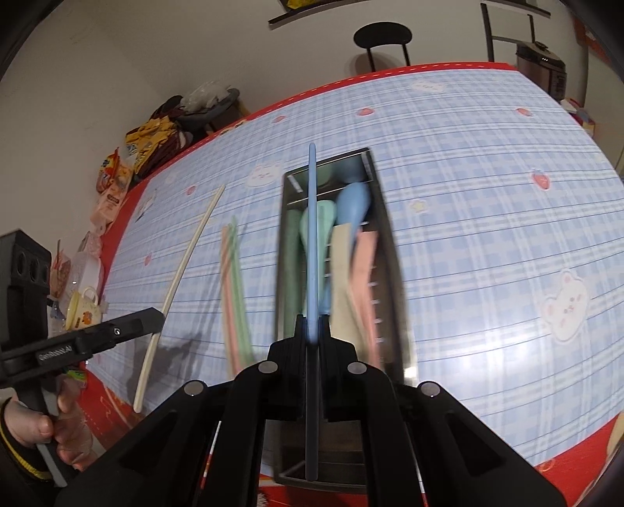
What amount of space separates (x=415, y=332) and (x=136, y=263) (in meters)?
0.51

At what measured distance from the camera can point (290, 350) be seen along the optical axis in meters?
0.09

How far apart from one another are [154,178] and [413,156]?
720mm

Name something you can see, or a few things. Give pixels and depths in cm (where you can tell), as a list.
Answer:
- steel utensil tray (385, 222): 17.5 cm
- blue chopstick (312, 233)
- blue spoon (353, 203): 22.3 cm
- black stool (382, 37)
- green spoon (323, 218)
- yellow cup (81, 307)

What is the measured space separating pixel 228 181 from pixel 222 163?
0.263 feet

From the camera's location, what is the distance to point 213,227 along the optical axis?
13.01 inches

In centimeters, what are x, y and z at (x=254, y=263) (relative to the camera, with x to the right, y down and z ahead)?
(-6.2, 0.4, 26.4)

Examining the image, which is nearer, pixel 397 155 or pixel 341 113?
pixel 397 155

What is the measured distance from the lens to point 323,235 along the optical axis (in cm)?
22.5

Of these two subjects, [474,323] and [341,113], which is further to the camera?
[341,113]

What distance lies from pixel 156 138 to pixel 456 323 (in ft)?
3.69

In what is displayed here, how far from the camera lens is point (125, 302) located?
36.6 centimetres

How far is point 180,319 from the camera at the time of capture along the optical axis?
276 mm

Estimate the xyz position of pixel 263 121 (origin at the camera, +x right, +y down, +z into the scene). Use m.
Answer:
(-0.101, -0.293, 0.444)

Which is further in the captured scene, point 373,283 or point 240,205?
point 240,205

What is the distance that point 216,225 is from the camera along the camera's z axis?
32.9 centimetres

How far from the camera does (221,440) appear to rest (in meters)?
0.05

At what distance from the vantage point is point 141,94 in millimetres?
828
